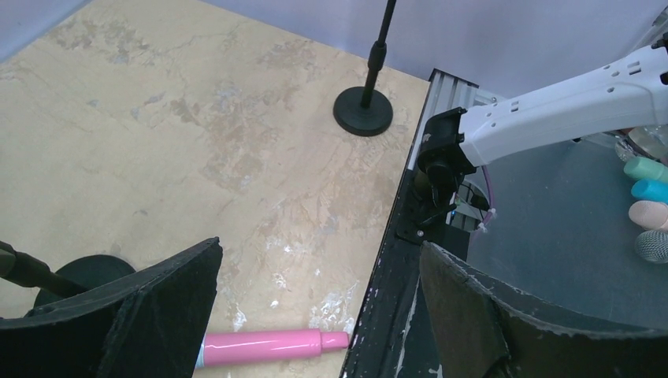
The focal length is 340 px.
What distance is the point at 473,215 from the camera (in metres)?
0.530

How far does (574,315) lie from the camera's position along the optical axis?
2.89 inches

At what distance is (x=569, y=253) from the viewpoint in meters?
0.529

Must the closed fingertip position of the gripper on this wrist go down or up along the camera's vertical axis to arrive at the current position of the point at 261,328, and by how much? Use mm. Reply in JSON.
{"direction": "down", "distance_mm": 146}

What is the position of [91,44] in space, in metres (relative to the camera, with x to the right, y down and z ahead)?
(-0.458, -0.273, 0.619)

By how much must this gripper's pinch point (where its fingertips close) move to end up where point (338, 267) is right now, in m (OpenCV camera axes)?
(0.007, 0.081, 0.327)

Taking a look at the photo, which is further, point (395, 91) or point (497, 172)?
point (395, 91)

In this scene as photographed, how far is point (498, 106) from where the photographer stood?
40.3cm

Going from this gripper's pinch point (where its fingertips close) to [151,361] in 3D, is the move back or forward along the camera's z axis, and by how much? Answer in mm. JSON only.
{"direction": "back", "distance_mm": 59}

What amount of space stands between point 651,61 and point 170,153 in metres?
0.589

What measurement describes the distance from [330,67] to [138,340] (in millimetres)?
663

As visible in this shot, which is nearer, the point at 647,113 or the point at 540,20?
the point at 647,113

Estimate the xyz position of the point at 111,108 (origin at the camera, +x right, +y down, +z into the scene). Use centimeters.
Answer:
(-37.8, -13.9, 55.5)

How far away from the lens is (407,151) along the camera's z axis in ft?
1.957

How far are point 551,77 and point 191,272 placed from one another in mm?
738

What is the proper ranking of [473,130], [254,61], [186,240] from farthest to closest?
[254,61] > [186,240] > [473,130]

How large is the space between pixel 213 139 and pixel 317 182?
18.5 centimetres

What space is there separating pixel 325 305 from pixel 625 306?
1.466 ft

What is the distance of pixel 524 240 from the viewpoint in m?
0.529

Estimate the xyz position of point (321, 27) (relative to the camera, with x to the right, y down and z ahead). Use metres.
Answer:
(-0.037, -0.350, 0.715)

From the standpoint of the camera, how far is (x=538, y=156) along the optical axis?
0.625 metres

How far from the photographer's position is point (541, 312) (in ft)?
0.244

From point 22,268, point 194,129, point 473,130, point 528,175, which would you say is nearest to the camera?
point 22,268

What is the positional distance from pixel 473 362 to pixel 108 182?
0.550 meters

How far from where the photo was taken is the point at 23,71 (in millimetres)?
568

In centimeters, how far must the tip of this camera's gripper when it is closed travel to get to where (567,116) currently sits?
31.8

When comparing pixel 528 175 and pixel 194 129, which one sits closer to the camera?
pixel 194 129
